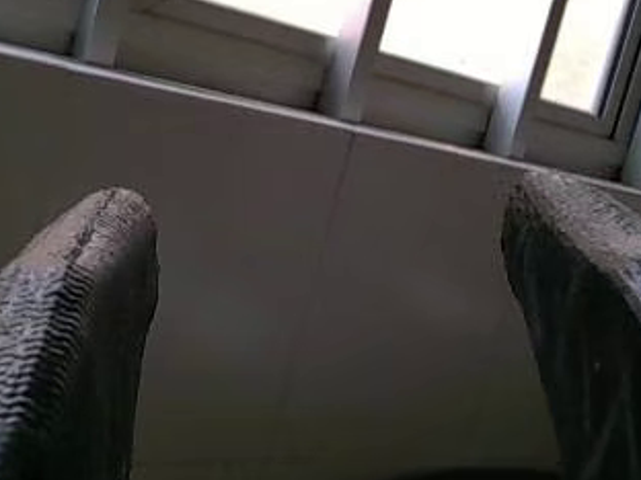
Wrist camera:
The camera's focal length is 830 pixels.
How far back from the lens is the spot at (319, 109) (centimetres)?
approximately 61.6 cm
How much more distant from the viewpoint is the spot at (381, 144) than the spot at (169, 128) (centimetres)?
approximately 9.2 cm
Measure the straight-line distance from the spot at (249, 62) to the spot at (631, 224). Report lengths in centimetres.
approximately 51.3 cm
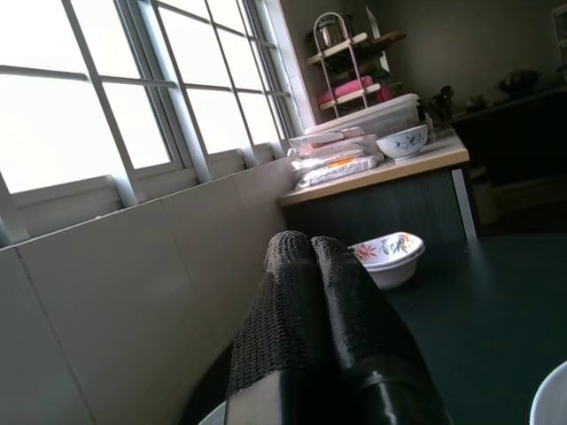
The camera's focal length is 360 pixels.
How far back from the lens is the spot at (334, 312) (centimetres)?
approximately 6.5 cm
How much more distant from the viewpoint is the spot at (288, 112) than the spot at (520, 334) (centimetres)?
approximately 89.9 cm
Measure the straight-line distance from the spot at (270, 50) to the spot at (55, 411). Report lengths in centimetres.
approximately 118.4 cm
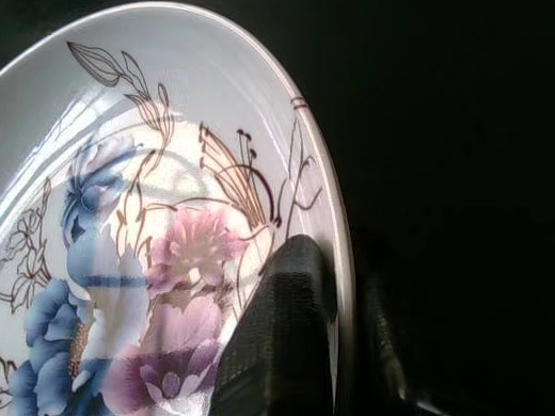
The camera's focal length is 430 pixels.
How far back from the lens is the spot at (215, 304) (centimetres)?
approximately 12.1 cm
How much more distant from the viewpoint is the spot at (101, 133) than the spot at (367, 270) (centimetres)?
approximately 9.2 cm
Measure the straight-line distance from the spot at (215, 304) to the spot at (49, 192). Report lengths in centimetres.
approximately 9.5 cm
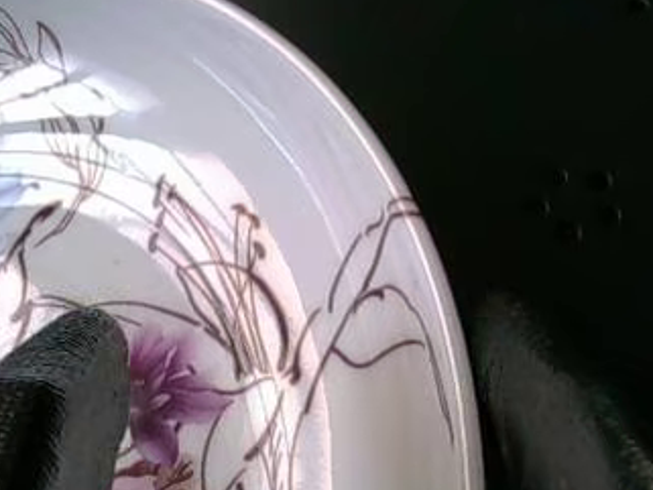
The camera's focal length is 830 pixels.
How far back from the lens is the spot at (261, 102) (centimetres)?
approximately 13.0 cm
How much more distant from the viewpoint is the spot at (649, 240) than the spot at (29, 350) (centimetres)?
approximately 4.9 cm
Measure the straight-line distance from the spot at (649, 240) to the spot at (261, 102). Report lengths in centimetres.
approximately 6.3 cm
